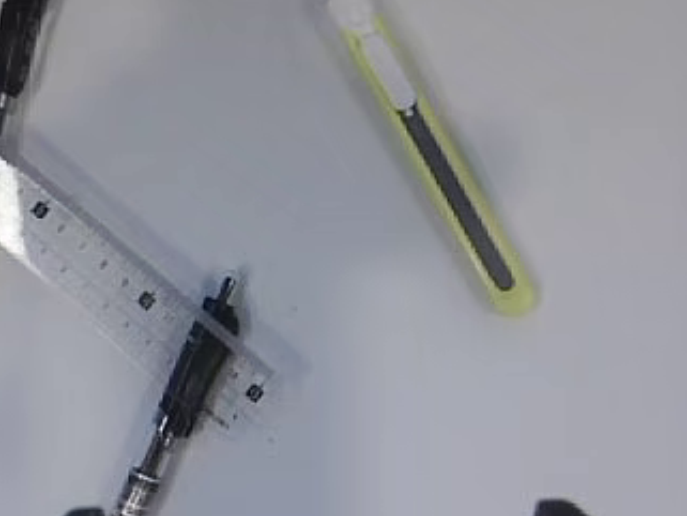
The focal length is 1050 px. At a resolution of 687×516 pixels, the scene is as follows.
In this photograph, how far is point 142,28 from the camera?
384 millimetres

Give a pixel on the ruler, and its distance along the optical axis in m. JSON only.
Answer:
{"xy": [90, 255], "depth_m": 0.366}

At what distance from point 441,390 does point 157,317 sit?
10.2 cm

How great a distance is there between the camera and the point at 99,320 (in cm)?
36.7

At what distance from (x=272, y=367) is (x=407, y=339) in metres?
0.049

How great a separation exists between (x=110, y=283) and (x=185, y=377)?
43 mm

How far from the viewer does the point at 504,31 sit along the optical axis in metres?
0.373

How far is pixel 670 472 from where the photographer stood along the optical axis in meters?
0.355

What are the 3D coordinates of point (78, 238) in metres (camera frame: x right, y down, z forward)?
(-0.093, -0.007, 0.367)

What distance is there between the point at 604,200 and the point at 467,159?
4.9 centimetres

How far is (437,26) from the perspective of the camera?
0.375 meters

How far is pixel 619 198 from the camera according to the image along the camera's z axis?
36.5cm

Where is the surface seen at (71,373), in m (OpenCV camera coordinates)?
(-0.097, 0.041, 0.373)

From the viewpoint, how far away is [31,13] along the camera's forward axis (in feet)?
1.240

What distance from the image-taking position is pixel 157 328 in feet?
1.190
